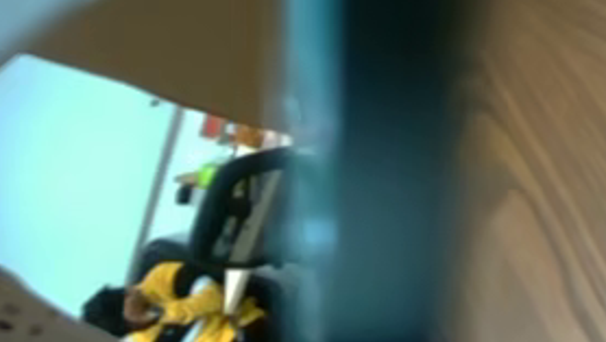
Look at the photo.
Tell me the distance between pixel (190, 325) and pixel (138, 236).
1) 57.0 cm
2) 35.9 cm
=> 2) 35.9 cm
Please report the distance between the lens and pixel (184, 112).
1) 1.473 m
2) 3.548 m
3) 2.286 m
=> 3) 2.286 m
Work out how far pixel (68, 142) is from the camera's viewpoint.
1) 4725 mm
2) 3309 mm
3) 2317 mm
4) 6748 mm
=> 3) 2317 mm
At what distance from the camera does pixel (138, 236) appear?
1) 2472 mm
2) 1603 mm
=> 1) 2472 mm
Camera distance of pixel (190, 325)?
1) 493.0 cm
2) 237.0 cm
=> 2) 237.0 cm
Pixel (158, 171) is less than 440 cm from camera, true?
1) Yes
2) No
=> 1) Yes
